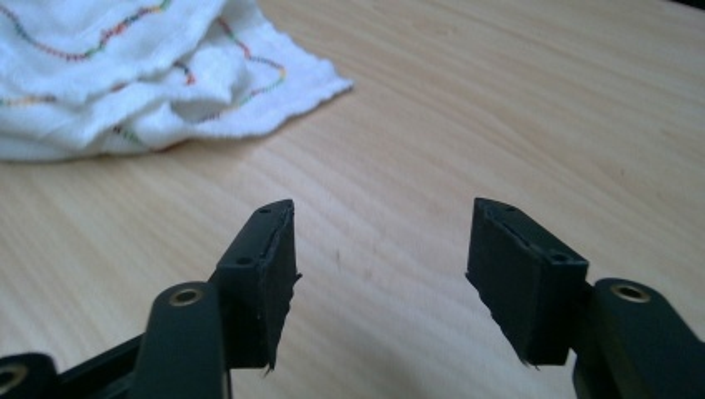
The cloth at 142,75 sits 200 mm from the camera.
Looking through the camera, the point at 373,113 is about 218 mm away.
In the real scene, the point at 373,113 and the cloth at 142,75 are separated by 132 mm, point to point.
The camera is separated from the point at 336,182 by 186 mm.
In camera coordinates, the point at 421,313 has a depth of 149 mm.
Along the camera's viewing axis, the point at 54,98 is 171 mm out.
